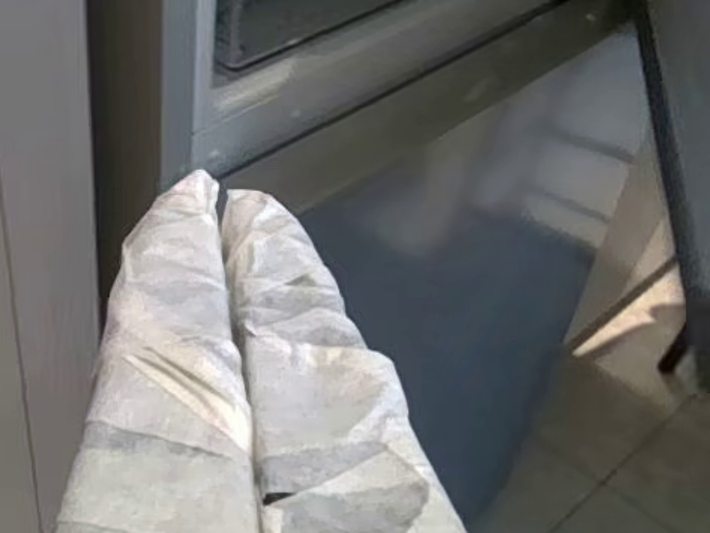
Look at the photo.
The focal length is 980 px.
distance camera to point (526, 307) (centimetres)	112.1
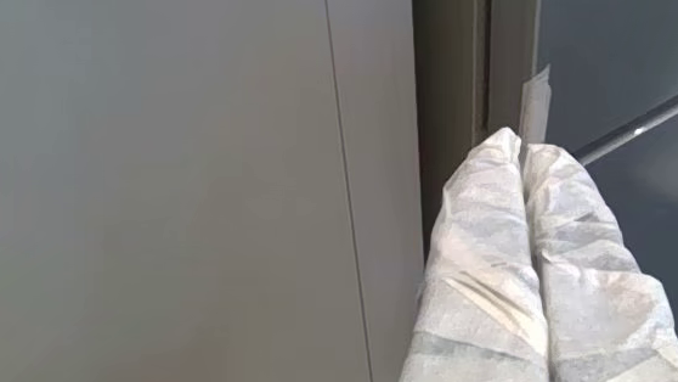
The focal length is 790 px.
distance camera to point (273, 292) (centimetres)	63.0
